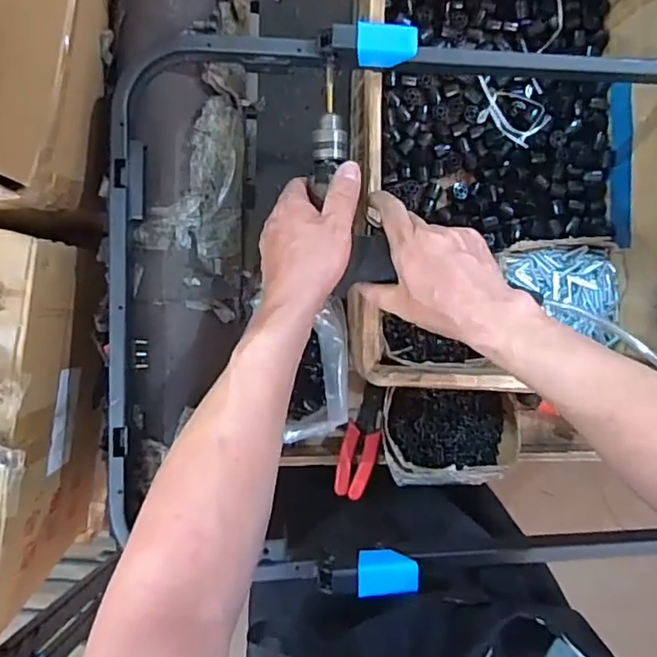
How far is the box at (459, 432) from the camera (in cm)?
73.9
